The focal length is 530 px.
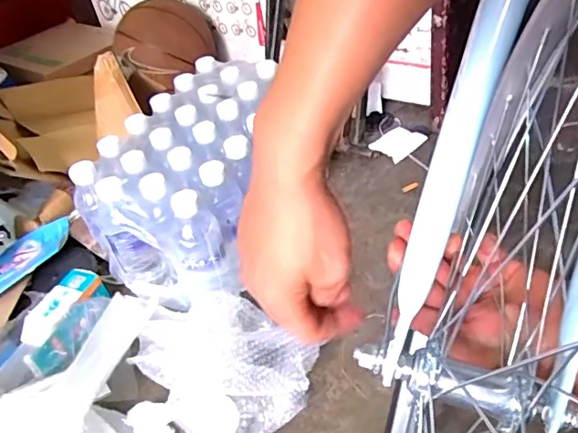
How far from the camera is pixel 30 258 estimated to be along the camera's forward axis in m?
0.876

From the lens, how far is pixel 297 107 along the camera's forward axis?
29.9cm

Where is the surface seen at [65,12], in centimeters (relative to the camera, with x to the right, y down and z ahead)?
(-63.2, -57.6, 150.6)

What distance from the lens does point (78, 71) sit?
1.261m

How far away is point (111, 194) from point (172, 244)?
0.099 m

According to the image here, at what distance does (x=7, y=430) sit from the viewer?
0.604 metres

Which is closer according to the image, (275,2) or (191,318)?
(191,318)

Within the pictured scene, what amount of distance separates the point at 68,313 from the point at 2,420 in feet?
0.534

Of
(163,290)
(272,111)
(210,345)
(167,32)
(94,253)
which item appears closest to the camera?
(272,111)

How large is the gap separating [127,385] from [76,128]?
56.9cm

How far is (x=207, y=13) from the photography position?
1.273 meters

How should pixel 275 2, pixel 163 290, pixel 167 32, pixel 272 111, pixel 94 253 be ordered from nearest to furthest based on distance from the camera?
pixel 272 111 < pixel 163 290 < pixel 94 253 < pixel 275 2 < pixel 167 32

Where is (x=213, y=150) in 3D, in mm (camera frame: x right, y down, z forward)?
(-107, -94, 757)

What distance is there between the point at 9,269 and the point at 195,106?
1.352 ft

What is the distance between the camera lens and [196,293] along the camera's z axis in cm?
73.2

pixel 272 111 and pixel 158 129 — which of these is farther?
pixel 158 129

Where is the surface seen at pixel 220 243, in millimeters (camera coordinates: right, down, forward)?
(-88, 35, 686)

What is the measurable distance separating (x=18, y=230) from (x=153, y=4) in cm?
57.8

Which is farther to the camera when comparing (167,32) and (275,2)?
(167,32)

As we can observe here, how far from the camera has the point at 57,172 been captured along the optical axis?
0.962 m

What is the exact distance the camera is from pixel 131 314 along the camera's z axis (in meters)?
0.728

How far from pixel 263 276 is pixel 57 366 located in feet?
1.613

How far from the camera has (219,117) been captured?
0.787 m
